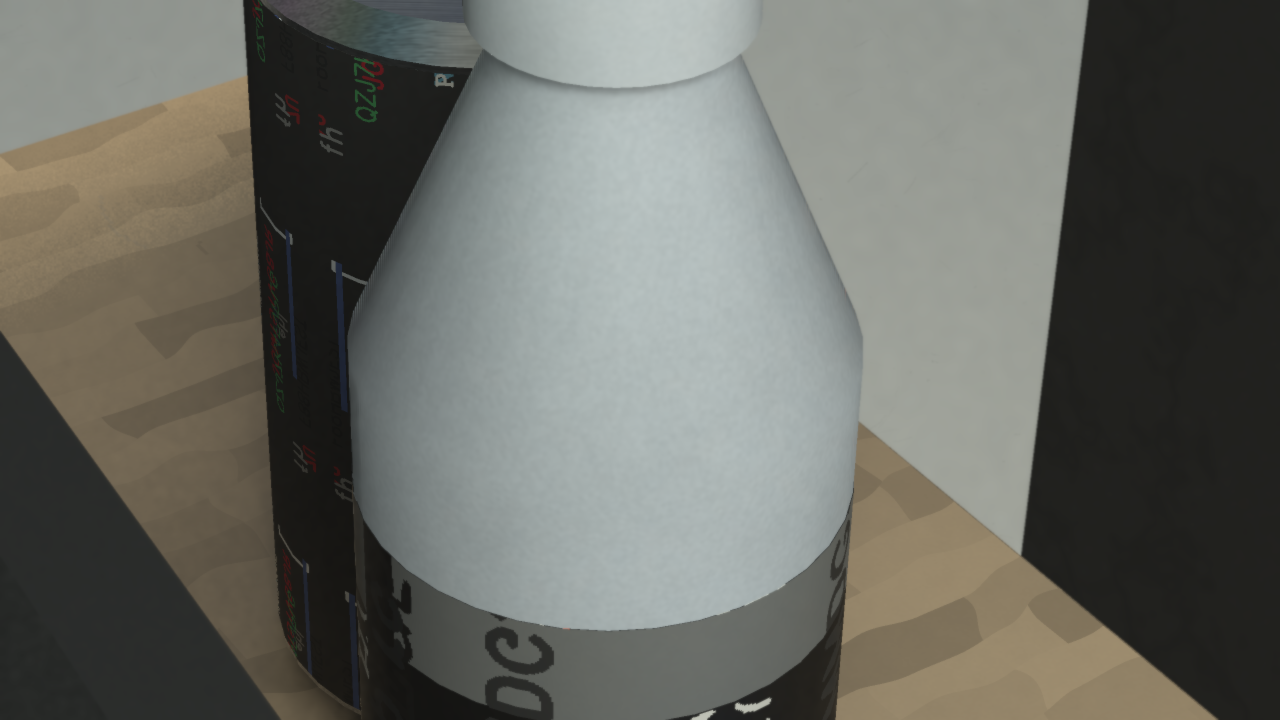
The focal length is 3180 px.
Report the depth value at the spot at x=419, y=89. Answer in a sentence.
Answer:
Relative to the camera, the spot at x=419, y=89 sits at a depth of 39.7 cm.
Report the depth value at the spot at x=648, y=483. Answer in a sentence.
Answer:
Relative to the camera, the spot at x=648, y=483 sits at a depth of 31.9 cm.
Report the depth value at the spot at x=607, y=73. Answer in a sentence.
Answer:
Relative to the camera, the spot at x=607, y=73 sits at a depth of 30.5 cm.
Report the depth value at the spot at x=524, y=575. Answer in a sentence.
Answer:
Relative to the camera, the spot at x=524, y=575 sits at a depth of 32.7 cm.
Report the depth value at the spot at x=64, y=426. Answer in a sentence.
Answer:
Relative to the camera, the spot at x=64, y=426 sits at a depth of 24.9 cm.
